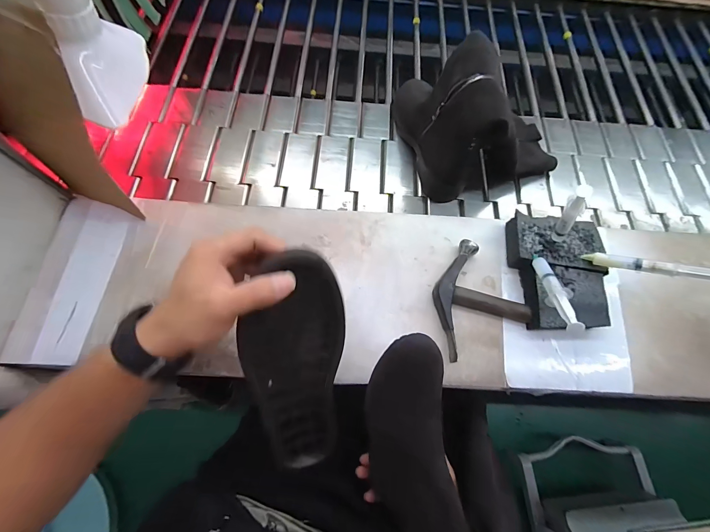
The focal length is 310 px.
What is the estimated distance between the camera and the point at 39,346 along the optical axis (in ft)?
1.26

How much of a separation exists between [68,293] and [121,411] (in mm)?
218

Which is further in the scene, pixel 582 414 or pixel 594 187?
pixel 582 414

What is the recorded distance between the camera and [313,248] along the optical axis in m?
0.45

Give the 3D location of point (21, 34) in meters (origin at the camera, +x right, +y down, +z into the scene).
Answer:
(-0.316, -0.219, 0.292)

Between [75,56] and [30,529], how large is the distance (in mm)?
494

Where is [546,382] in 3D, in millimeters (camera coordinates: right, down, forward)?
(253, 153, 406)

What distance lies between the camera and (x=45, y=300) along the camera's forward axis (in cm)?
40.4

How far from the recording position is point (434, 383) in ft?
1.12

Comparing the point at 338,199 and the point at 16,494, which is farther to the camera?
the point at 338,199

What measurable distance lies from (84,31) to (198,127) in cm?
22.3

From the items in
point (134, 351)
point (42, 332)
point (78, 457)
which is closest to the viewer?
point (134, 351)

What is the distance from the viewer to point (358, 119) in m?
0.63

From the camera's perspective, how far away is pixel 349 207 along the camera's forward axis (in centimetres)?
54.4

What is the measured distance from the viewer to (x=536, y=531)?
866 mm

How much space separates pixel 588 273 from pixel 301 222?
413 millimetres

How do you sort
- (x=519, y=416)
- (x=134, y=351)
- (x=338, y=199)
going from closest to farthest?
(x=134, y=351) < (x=338, y=199) < (x=519, y=416)

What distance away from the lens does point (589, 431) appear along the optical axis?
41.46 inches

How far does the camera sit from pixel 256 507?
15.95 inches

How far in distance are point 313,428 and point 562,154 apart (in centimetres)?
67.9

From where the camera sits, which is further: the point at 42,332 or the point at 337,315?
the point at 42,332

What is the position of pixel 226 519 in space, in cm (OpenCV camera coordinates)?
(-16.1, 31.7, 38.6)

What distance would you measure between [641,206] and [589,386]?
1.290ft
